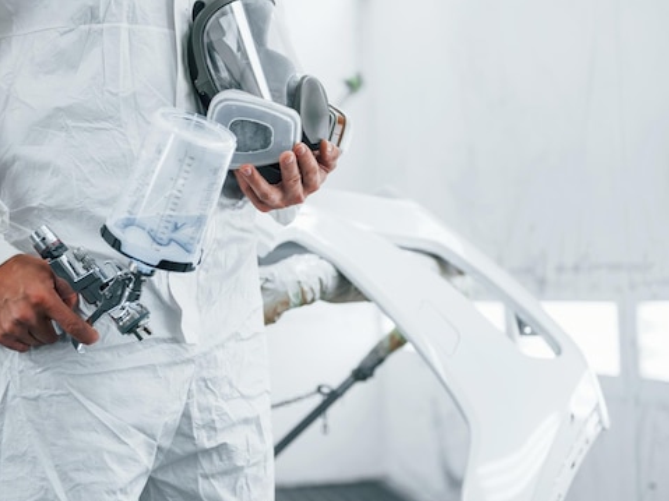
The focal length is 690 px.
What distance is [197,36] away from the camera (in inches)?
25.8

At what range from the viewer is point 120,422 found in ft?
2.04

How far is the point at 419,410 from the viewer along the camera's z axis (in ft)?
8.39

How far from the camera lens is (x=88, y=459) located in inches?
23.9

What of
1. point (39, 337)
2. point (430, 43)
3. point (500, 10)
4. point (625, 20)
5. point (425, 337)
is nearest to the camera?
point (39, 337)

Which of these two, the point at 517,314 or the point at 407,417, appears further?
the point at 407,417

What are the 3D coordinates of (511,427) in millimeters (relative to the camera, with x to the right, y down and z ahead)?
(245, 246, 962)

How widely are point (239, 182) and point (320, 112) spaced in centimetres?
11

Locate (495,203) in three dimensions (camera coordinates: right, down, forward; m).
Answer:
(0.47, -0.14, 2.06)

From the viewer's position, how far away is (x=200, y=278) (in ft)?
2.24

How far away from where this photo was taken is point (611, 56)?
1594 mm

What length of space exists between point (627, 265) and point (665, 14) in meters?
0.53

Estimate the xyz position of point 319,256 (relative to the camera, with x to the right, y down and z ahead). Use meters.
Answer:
(-0.03, 0.01, 1.15)

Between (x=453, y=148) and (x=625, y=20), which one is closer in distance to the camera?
(x=625, y=20)

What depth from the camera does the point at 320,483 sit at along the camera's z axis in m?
2.73

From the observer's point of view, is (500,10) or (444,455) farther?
(444,455)

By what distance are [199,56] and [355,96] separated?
2231 mm

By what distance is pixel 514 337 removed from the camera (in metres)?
1.47

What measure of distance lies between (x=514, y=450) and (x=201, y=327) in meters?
0.50

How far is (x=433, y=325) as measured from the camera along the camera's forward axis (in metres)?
1.04

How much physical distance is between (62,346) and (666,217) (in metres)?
1.28

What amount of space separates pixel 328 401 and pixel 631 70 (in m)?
1.01

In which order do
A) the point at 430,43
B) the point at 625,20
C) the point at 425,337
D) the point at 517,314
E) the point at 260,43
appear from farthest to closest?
the point at 430,43 > the point at 625,20 > the point at 517,314 > the point at 425,337 > the point at 260,43
